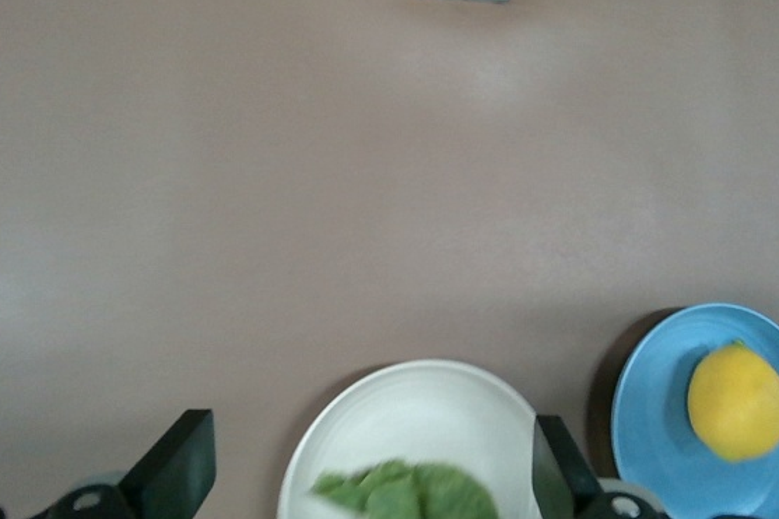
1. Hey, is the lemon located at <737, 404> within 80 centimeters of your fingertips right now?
yes
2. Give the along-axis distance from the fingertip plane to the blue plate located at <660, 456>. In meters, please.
0.250 meters
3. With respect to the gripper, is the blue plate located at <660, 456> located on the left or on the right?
right
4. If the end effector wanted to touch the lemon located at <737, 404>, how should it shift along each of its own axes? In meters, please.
right 0.256 meters / down 0.085 meters / forward 0.231 meters
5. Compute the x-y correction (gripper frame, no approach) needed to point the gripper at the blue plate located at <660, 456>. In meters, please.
right 0.209 meters / down 0.135 meters
